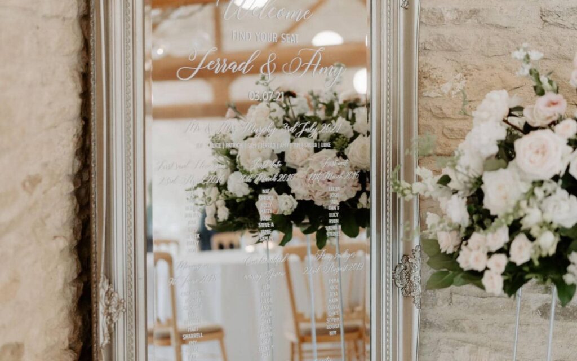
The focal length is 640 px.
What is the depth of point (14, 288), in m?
1.720
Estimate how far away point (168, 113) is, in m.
1.791
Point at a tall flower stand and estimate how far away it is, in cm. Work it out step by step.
Pixel: (550, 322)
Edge pixels: (516, 360), (552, 286)
Size in the image = √((552 - 516)² + (360 - 286)²) = 82 px
True size ≈ 23.0 cm
Distance from the camera = focal length × true size / size in the image = 640 × 23.0 / 82 = 179.5 cm
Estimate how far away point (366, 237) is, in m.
1.901
